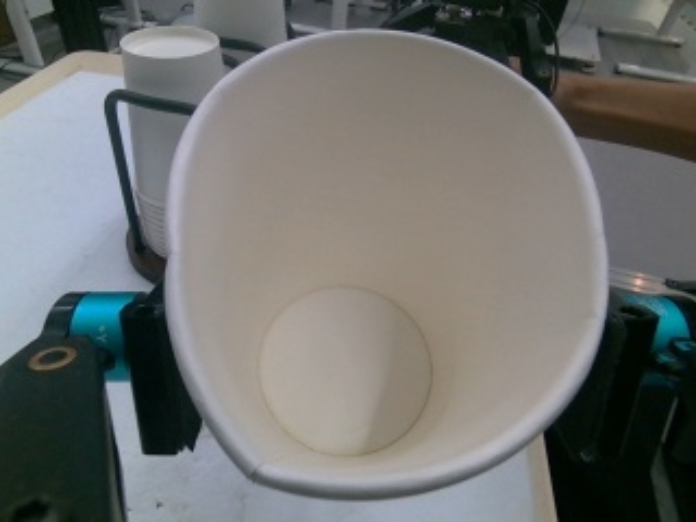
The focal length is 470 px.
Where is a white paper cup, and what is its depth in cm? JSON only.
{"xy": [388, 286], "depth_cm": 14.0}
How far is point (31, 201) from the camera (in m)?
0.388
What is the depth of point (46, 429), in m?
0.056
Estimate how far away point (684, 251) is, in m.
1.309
